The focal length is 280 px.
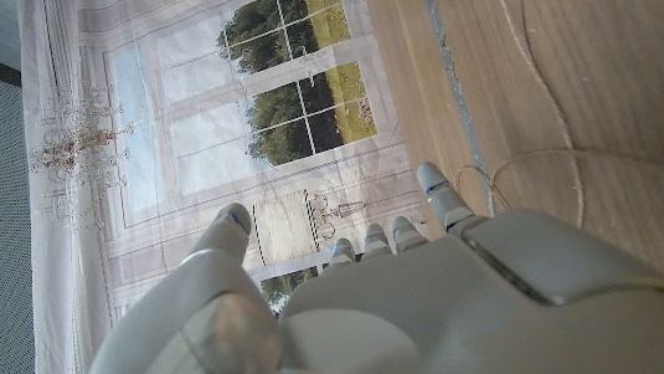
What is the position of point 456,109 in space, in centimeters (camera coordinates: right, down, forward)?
(12.1, -6.9, 28.3)

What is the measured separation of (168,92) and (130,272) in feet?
1.180

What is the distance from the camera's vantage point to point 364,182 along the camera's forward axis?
20.67 inches

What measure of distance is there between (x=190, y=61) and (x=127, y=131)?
20.0 centimetres

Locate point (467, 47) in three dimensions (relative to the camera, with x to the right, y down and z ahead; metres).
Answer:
(0.109, -0.103, 0.234)

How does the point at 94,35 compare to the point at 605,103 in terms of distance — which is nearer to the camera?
the point at 605,103

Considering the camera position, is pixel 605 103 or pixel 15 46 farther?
pixel 15 46

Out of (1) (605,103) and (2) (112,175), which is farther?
(2) (112,175)

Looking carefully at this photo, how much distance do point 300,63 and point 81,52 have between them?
538 millimetres

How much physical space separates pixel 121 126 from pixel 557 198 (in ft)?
2.450

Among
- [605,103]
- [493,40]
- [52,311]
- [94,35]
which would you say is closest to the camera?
[605,103]

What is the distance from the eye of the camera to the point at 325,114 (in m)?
0.547

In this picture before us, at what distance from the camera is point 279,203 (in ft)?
1.732

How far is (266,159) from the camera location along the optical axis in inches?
21.37

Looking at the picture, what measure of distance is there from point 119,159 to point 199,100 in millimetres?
217

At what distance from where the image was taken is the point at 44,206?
0.573m

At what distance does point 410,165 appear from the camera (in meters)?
0.527

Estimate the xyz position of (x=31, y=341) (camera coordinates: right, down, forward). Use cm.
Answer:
(-115.1, 54.2, 96.9)

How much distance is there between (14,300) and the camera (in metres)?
0.976

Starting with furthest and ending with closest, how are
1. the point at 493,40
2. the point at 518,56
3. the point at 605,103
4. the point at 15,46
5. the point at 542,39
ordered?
the point at 15,46
the point at 493,40
the point at 518,56
the point at 542,39
the point at 605,103

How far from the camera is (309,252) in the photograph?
1.673 ft

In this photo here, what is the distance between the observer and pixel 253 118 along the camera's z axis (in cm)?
55.7

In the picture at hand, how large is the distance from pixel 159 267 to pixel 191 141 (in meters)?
0.245
